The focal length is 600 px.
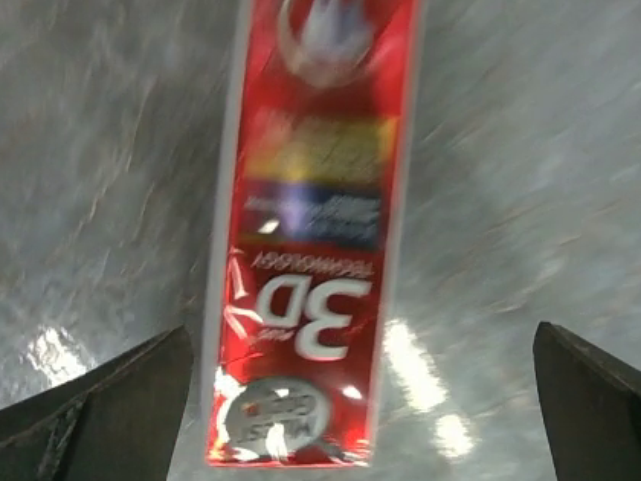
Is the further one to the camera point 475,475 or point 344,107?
point 475,475

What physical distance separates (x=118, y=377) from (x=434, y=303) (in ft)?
0.516

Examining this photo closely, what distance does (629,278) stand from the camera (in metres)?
0.261

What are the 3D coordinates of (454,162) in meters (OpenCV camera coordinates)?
(0.055, -0.032, 0.242)

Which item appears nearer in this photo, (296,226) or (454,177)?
(296,226)

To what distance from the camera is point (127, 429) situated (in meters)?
0.111

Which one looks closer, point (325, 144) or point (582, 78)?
point (325, 144)

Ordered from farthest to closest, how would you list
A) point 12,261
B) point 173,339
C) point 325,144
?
1. point 12,261
2. point 325,144
3. point 173,339

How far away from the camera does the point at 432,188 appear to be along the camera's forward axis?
0.790 ft

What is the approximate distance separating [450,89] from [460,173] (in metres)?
0.034

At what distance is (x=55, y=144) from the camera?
214 mm

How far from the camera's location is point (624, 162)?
0.846 feet

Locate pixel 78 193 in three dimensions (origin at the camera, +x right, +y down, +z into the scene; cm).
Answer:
(-8.4, -1.6, 21.6)

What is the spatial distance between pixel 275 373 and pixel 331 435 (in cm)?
3.0

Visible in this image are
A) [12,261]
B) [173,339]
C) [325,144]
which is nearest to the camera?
[173,339]

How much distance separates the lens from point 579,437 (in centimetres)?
11.3

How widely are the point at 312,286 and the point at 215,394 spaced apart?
0.149 feet

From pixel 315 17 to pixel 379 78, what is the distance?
0.027 m

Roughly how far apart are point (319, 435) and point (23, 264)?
0.118 meters

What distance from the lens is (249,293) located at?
0.191 meters

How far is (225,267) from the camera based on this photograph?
18.9cm

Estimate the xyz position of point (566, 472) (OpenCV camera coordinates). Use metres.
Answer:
(0.052, 0.049, 0.121)

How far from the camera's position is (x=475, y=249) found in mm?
246
